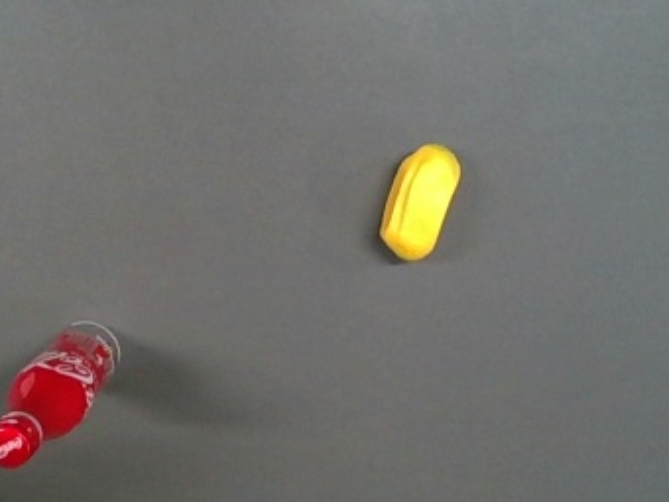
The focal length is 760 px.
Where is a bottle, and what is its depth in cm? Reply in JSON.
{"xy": [54, 390], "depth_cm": 49.0}
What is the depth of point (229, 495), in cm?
63.7
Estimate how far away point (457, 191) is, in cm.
56.7
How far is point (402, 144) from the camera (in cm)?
56.0
